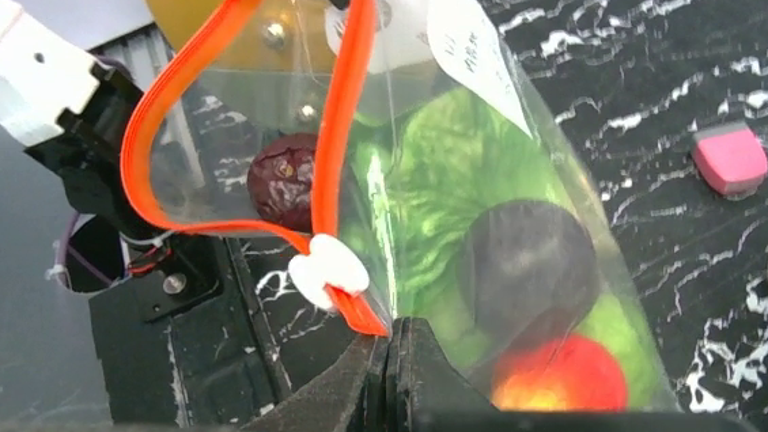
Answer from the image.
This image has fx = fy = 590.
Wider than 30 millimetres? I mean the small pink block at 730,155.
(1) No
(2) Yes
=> 2
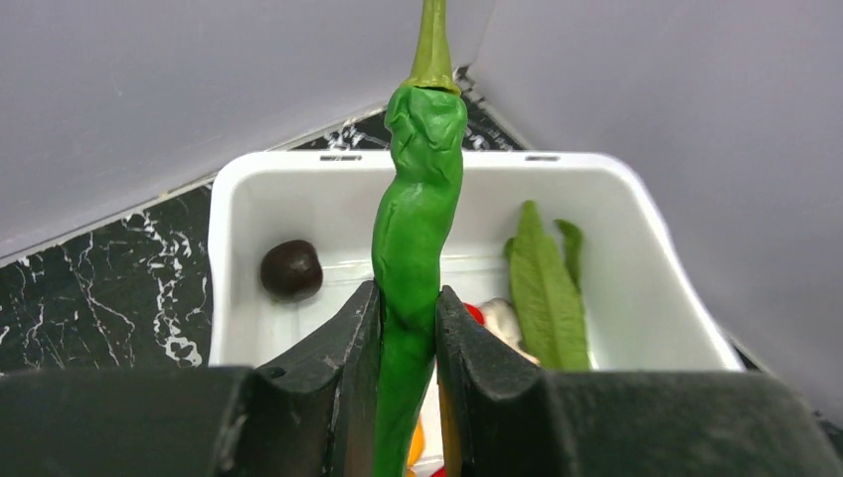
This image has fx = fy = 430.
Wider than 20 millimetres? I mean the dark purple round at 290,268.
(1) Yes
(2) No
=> 1
